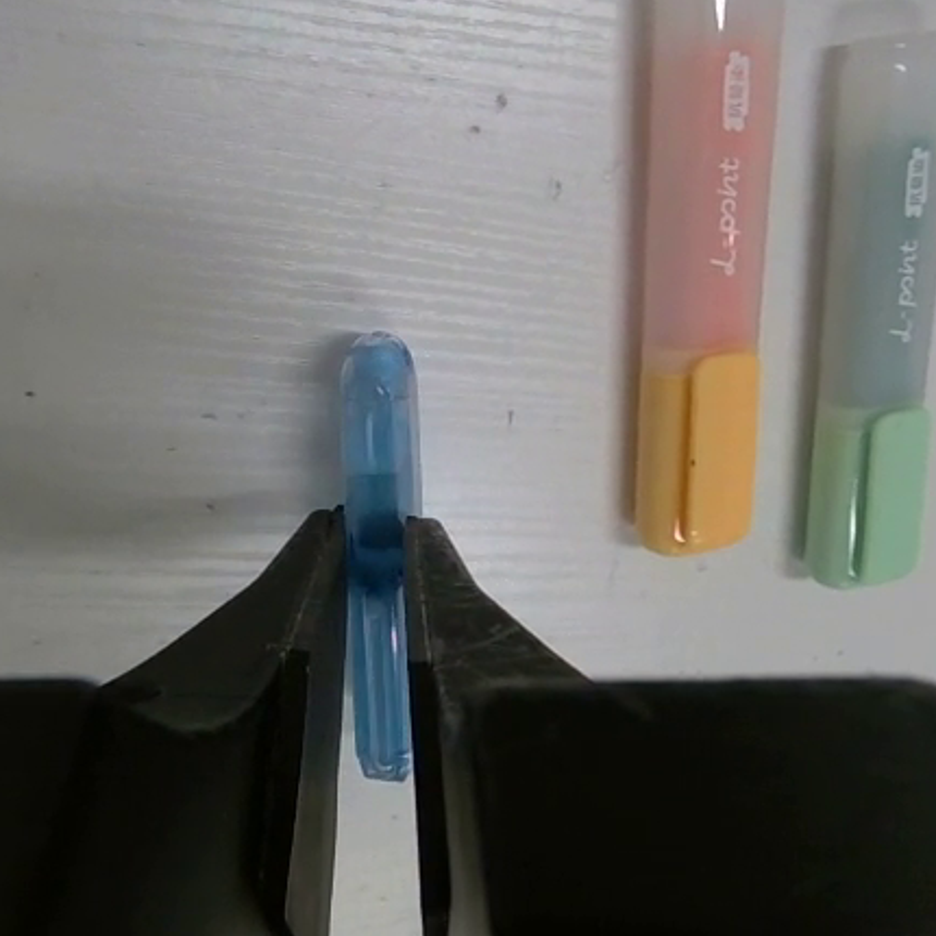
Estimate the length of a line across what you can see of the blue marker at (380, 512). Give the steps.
Real span ≈ 8.1 cm
Edges: (380, 334), (380, 780)
Span in the image = 780 - 334 = 446 px
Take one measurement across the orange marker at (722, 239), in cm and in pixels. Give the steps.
Real span ≈ 2.2 cm
Edges: (647, 236), (765, 241)
Span in the image = √((765 - 647)² + (241 - 236)²) = 118 px
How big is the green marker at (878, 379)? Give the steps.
Real span ≈ 11.1 cm
Edges: (865, 584), (901, 37)
Span in the image = √((901 - 865)² + (584 - 37)²) = 548 px
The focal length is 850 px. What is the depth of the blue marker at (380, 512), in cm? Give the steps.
Distance from the camera = focal length × real span / span in the image = 850 × 8.1 / 446 = 15.4 cm
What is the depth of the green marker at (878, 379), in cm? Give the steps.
Distance from the camera = focal length × real span / span in the image = 850 × 11.1 / 548 = 17.2 cm
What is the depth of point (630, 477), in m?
0.180
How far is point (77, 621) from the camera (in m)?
0.157
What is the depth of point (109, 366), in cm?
14.4
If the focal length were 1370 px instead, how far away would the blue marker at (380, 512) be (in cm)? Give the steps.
Distance from the camera = focal length × real span / span in the image = 1370 × 8.1 / 446 = 24.9 cm
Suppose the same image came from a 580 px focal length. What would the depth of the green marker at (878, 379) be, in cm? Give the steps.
Distance from the camera = focal length × real span / span in the image = 580 × 11.1 / 548 = 11.7 cm
